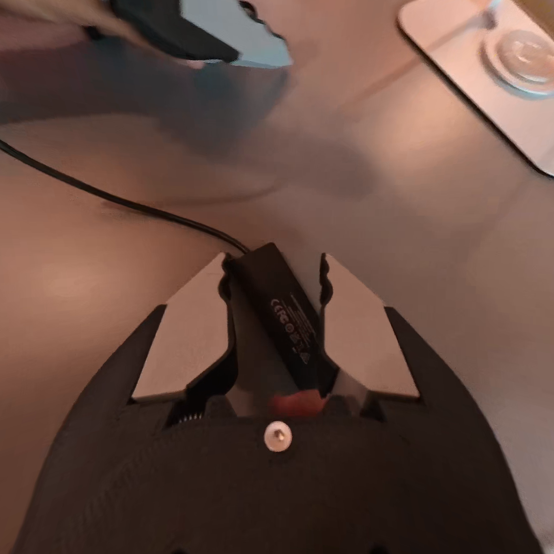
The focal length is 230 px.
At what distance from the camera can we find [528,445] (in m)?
0.147

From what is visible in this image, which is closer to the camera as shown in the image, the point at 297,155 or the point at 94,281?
the point at 94,281

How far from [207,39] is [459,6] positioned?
0.945 feet

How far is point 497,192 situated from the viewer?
0.193 metres

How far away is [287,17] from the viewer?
0.701ft

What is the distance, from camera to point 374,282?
0.162 metres

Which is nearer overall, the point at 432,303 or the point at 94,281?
the point at 94,281

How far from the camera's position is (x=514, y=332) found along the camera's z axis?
164mm

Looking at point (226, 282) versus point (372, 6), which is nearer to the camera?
point (226, 282)

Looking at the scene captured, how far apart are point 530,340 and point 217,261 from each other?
0.221 m

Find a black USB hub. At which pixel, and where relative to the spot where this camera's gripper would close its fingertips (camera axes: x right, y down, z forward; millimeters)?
[282,317], offset (3, 38, -15)

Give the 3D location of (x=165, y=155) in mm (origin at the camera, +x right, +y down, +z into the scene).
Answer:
(-80, -87, 167)

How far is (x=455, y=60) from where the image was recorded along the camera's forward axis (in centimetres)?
22.0

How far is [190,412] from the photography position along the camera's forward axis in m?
0.064

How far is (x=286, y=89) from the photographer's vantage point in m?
0.194

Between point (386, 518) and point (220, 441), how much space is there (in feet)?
0.107

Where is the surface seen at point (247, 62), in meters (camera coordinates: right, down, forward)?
(-0.021, -0.151, 0.164)

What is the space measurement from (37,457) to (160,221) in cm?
14.0
